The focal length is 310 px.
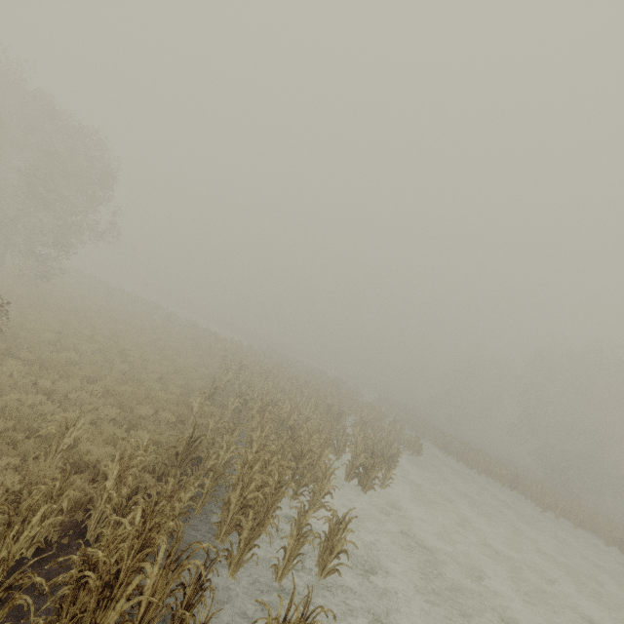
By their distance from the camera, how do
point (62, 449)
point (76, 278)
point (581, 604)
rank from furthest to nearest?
point (76, 278) → point (581, 604) → point (62, 449)

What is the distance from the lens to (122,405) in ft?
35.0

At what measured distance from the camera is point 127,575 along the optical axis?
144 inches

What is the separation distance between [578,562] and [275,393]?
19.2 meters

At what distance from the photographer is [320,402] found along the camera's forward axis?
20781 mm

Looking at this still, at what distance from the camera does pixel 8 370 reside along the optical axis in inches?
380

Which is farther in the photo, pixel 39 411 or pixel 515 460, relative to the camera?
pixel 515 460

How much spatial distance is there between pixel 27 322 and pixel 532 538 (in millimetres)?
28313

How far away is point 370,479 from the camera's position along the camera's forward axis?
516 inches

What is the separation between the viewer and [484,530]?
15695 mm

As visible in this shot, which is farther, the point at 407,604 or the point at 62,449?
the point at 407,604

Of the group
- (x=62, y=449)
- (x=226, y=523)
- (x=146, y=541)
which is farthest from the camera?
(x=226, y=523)

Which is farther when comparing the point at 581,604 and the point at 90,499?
the point at 581,604

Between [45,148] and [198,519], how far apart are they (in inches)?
1064

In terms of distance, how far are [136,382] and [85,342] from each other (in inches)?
194

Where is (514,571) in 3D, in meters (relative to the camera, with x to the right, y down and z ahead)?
(8.28, 10.63, 12.77)

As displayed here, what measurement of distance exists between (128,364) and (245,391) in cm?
583

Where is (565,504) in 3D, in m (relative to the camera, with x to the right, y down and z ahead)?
(19.59, 14.91, 24.16)
